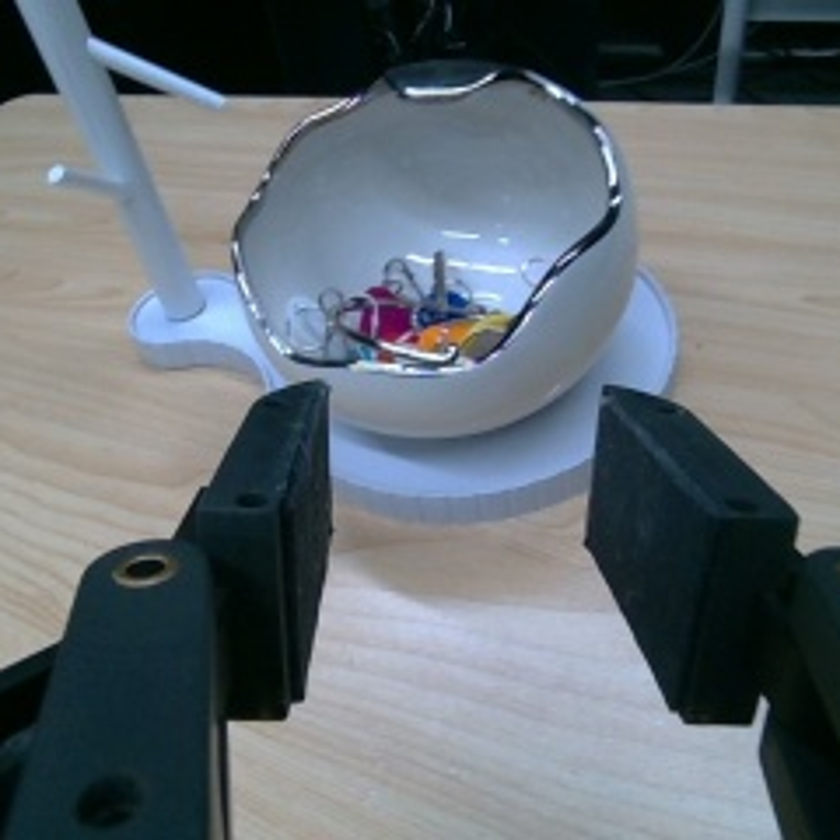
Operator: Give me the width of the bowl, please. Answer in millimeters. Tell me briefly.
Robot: 125 mm wide.
